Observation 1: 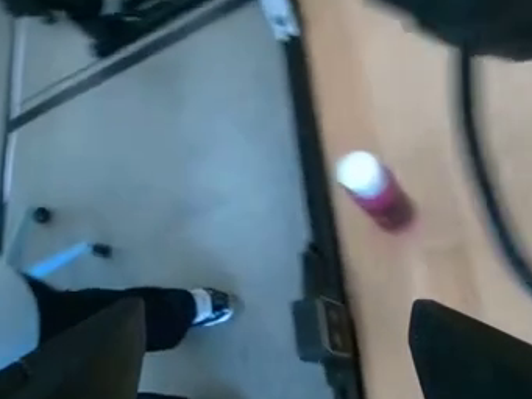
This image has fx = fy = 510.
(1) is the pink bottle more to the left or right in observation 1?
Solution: right
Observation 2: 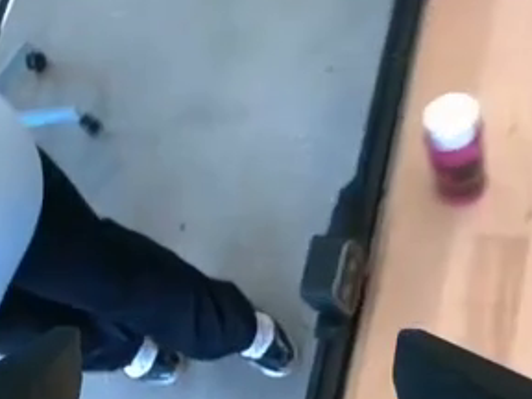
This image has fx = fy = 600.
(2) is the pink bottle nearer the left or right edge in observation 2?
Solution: right
